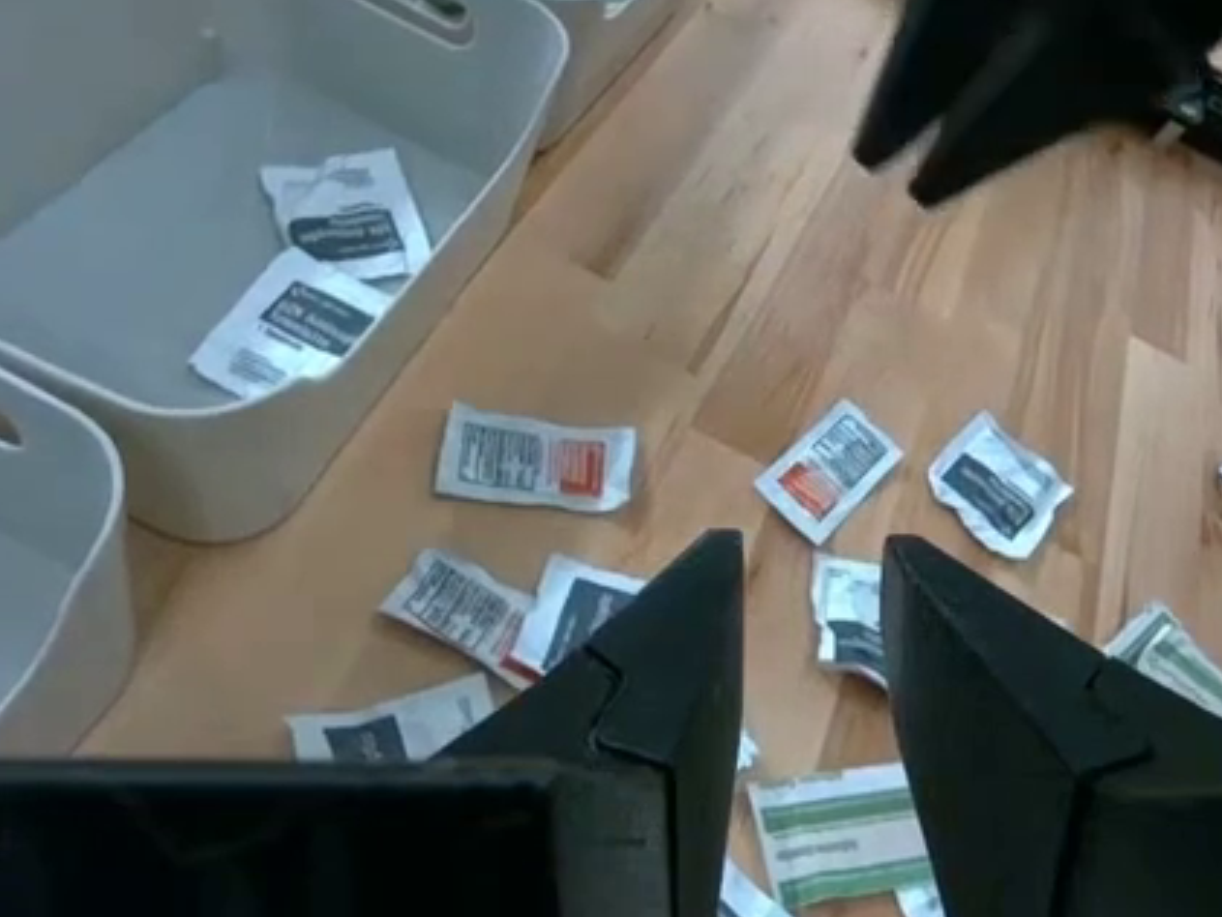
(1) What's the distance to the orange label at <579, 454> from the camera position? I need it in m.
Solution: 0.320 m
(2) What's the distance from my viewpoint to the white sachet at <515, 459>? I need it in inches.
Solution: 12.2 in
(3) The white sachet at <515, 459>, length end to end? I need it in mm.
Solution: 63 mm
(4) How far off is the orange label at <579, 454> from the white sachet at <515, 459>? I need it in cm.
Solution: 2.2 cm
